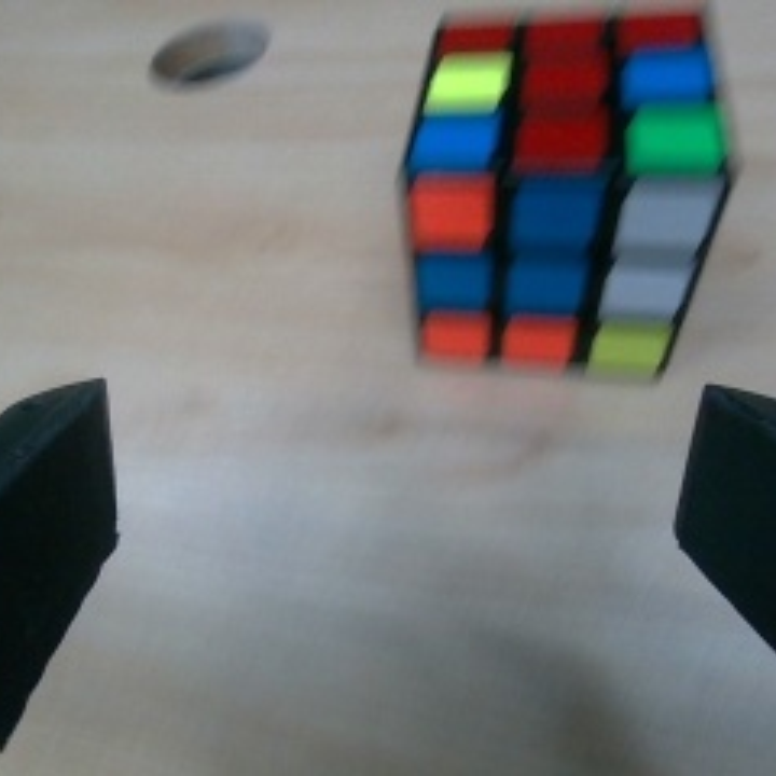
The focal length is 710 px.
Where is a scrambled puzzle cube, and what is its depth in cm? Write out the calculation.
Position in the image: (567, 166)
Edge pixels: (405, 195), (725, 195)
Apparent size = 725 − 405 = 320 px
Physical size ≈ 5.5 cm
Distance = focal length × physical size ÷ apparent size = 710 × 5.5 ÷ 320 = 12.2 cm
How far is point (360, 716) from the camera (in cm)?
12.7
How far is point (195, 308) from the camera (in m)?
0.20
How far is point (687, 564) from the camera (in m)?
0.13
